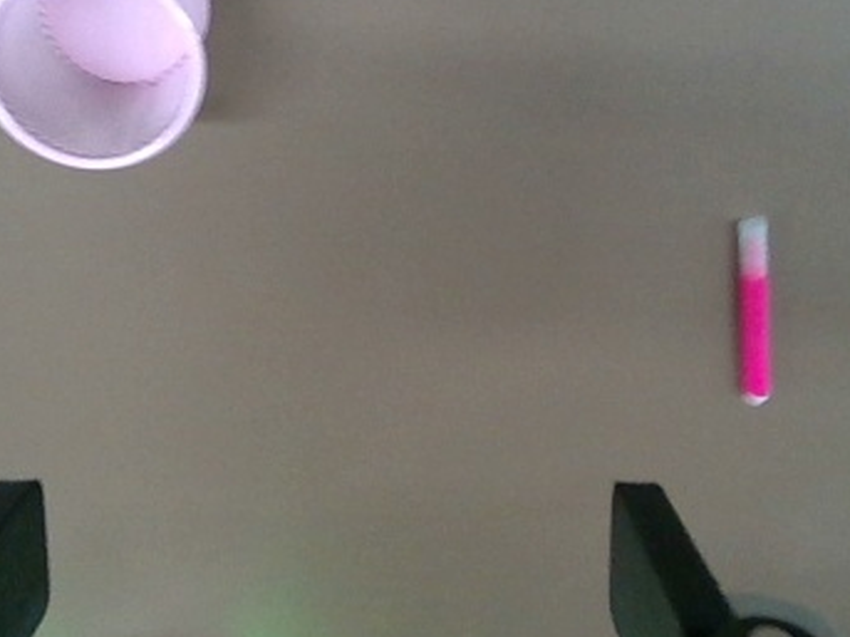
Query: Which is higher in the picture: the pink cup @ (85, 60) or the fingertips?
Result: the pink cup @ (85, 60)
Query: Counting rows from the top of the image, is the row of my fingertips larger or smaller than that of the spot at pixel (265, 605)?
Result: smaller
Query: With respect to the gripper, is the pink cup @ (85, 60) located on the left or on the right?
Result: left
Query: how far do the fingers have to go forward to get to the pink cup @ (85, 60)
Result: 12.6 in
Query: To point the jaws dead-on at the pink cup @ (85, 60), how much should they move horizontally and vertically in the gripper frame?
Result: left by 5.5 in; up by 3.7 in
